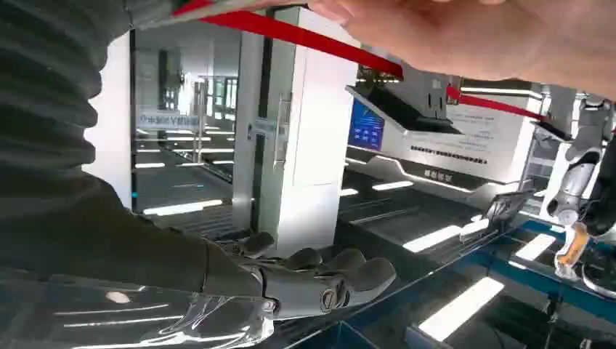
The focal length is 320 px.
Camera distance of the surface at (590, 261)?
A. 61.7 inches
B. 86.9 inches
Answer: A
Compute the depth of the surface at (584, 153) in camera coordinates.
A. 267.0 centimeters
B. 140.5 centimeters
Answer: B
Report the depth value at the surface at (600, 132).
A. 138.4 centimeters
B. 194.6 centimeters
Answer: A
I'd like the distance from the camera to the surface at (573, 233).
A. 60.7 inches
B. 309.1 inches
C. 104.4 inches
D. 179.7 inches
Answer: A
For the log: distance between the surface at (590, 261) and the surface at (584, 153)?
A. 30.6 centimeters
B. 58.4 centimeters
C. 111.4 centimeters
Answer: B
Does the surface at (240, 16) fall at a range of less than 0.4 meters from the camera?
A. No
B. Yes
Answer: A
